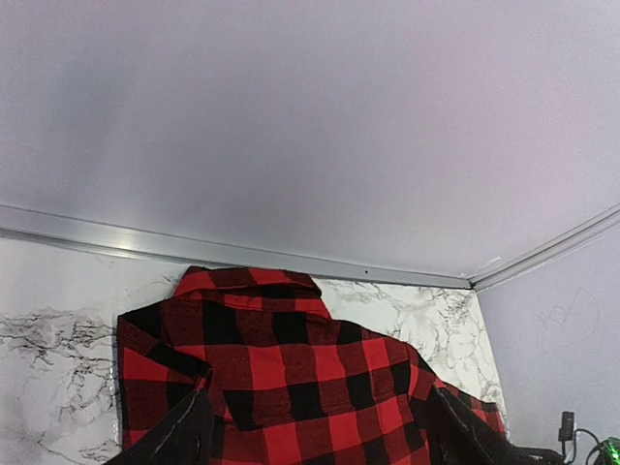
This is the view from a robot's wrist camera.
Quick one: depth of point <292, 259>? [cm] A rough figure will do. ~37 cm.
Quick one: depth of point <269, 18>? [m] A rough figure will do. ~0.13 m.
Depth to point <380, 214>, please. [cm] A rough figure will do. ~33 cm.
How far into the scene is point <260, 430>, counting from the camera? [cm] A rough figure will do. ~24 cm.
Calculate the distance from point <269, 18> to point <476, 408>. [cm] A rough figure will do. ~60 cm.
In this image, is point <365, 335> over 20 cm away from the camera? Yes.
